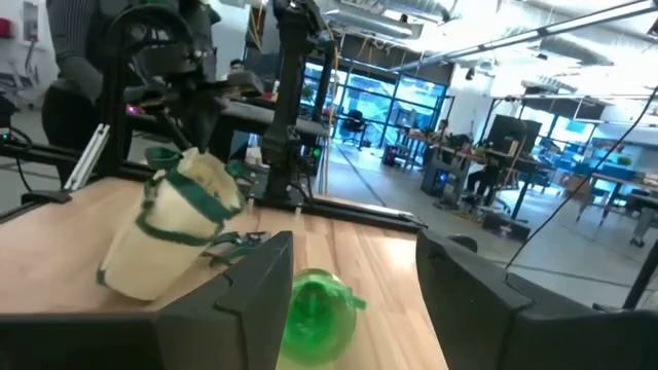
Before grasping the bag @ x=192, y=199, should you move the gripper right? nope
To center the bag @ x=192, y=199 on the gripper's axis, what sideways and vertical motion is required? 13.9 cm left; 6.9 cm down
